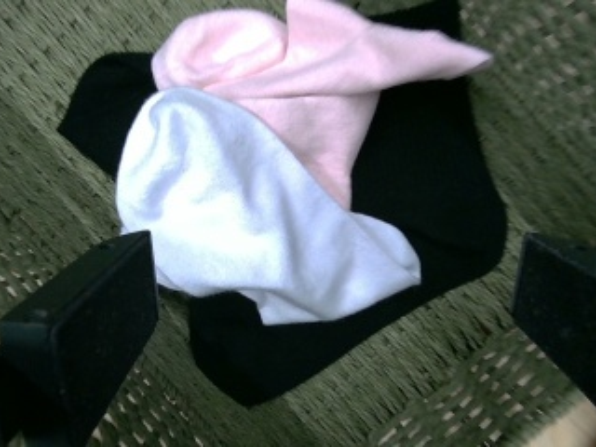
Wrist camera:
Prompt: How wide is the cloth at (254, 235) from the gripper's point of view, in m? Leave out the unit.
Response: 0.072

Prompt: In the real world, how long is the cloth at (254, 235), in m? Leave out the unit.
Response: 0.132

Prompt: distance from camera to the cloth at (254, 235), in m? Leave out the unit.
Response: 0.172

